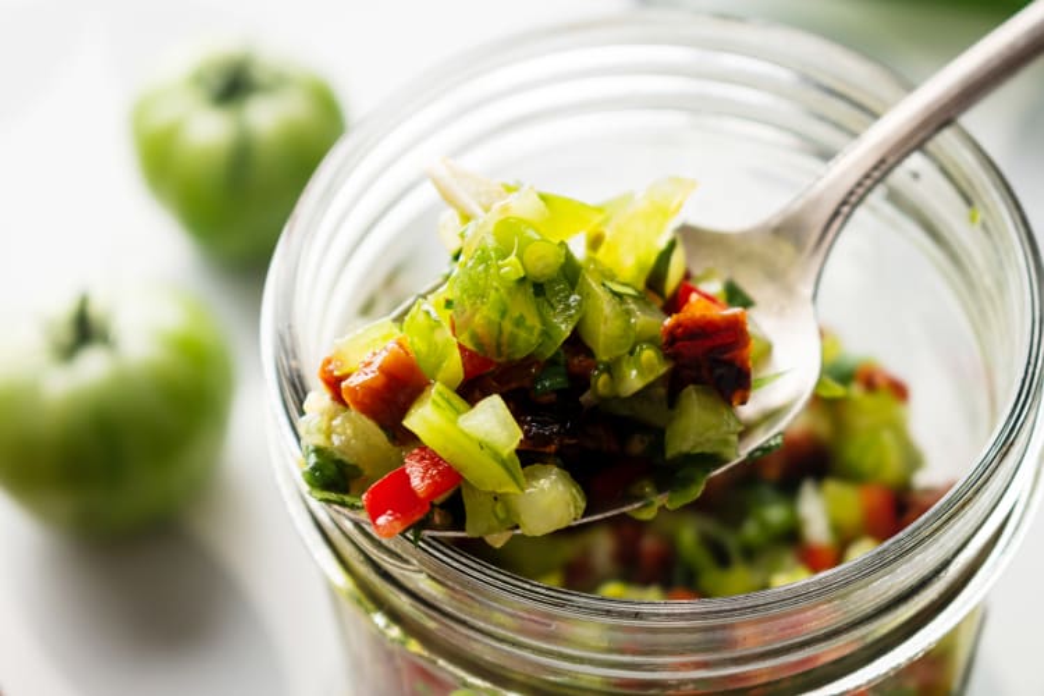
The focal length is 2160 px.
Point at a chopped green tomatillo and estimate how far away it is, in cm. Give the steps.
Location: (462, 443)
Opposite edges: (416, 400), (518, 492)
Size in pixels = √((518 - 416)² + (492 - 400)²) = 137 px
Actual size ≈ 1.3 cm
Depth = focal length × actual size / size in pixels = 2160 × 1.3 / 137 = 20.5 cm
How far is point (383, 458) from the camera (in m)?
0.212
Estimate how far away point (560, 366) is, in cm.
21.5
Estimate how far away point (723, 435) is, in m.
0.219
